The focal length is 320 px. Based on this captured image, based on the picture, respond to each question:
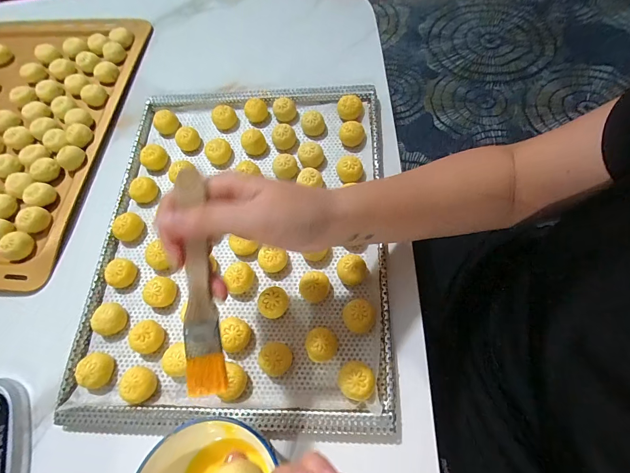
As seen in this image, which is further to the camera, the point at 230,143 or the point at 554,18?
the point at 554,18

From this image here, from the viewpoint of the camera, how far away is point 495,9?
150.8 cm

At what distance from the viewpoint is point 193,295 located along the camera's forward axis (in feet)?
0.665

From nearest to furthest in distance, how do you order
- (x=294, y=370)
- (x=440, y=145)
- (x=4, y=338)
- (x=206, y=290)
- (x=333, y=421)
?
1. (x=206, y=290)
2. (x=333, y=421)
3. (x=294, y=370)
4. (x=4, y=338)
5. (x=440, y=145)

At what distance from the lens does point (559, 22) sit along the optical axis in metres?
1.493

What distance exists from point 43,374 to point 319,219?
337mm

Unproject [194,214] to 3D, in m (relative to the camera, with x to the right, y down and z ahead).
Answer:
(-0.071, -0.013, 0.194)

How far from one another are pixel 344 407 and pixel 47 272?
0.358 meters

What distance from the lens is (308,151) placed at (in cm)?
38.4

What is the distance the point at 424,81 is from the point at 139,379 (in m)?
1.509

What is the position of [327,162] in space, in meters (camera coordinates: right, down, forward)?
(0.016, -0.092, 0.398)

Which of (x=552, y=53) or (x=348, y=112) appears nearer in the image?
(x=348, y=112)

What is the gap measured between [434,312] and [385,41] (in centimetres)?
148.4

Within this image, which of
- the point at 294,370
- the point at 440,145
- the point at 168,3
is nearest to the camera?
the point at 294,370

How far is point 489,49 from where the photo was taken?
143.6 cm

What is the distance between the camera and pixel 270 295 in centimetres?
31.7

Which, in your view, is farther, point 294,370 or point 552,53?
point 552,53

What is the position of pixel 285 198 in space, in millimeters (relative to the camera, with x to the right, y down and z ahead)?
(-19, -25, 209)

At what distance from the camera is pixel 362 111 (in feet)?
1.333

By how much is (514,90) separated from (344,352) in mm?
1509

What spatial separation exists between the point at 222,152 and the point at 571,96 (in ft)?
5.138

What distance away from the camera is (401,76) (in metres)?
1.405

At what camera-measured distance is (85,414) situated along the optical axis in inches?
11.83
